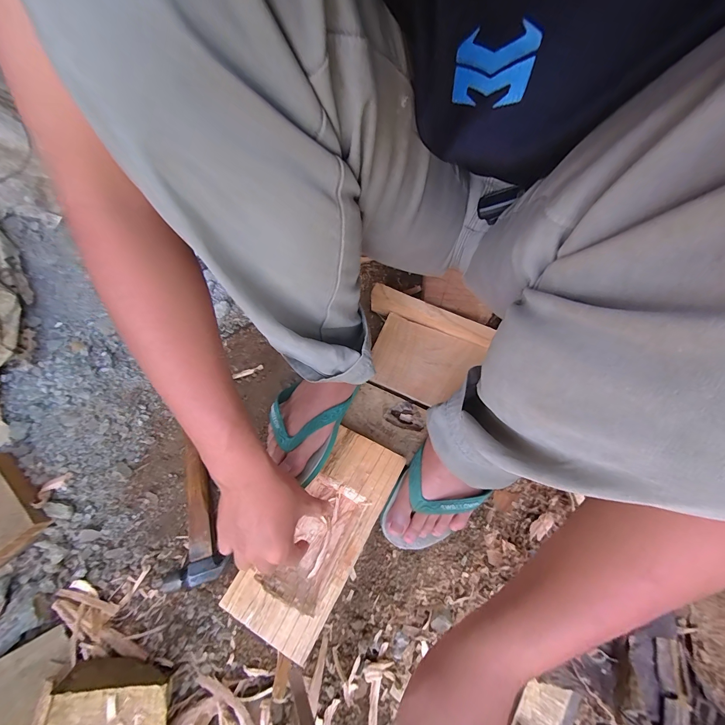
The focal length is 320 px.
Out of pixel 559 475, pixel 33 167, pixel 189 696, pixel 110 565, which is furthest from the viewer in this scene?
pixel 33 167

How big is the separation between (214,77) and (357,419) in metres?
0.443

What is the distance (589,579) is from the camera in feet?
0.677

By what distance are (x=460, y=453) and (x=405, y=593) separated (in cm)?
25.7

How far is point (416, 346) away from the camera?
55.3cm

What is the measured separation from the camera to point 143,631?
1.304 ft

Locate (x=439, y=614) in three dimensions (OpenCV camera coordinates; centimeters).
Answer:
(9.9, 32.6, 42.0)

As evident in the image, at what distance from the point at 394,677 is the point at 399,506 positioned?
0.200m

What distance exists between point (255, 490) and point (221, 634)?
0.251m

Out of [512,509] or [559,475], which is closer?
[559,475]

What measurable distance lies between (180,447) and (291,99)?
49.9cm

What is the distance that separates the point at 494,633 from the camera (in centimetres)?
20.5

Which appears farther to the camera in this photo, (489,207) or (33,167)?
(33,167)

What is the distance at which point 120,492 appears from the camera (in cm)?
45.8

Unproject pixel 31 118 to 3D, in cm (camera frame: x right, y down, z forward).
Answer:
(-19.4, -14.3, 19.0)

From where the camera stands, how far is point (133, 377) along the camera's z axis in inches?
20.55

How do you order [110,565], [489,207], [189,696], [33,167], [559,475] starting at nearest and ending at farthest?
[559,475]
[489,207]
[189,696]
[110,565]
[33,167]

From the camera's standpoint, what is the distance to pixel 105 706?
0.328 metres

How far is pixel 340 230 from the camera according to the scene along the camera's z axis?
0.212 m

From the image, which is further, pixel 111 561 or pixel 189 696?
pixel 111 561

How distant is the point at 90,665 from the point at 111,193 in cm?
49.0

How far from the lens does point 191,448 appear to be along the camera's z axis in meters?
0.479

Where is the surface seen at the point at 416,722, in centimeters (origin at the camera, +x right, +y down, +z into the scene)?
(3.0, 20.2, 18.2)
